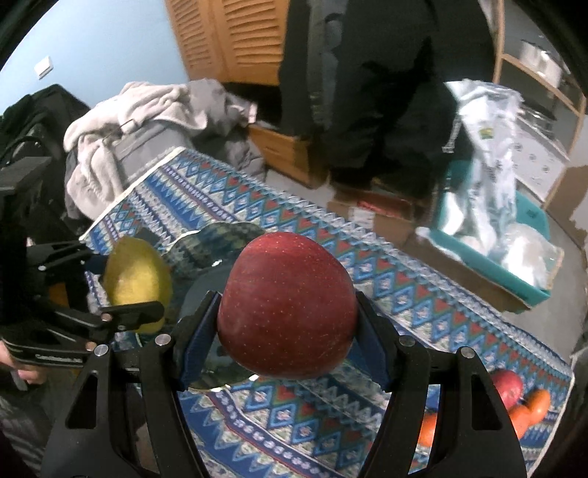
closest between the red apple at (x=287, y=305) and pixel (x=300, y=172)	the red apple at (x=287, y=305)
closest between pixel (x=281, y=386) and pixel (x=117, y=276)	pixel (x=117, y=276)
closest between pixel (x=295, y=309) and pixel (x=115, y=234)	pixel (x=295, y=309)
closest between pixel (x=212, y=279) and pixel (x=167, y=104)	pixel (x=212, y=279)
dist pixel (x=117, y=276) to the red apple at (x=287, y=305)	14.4 cm
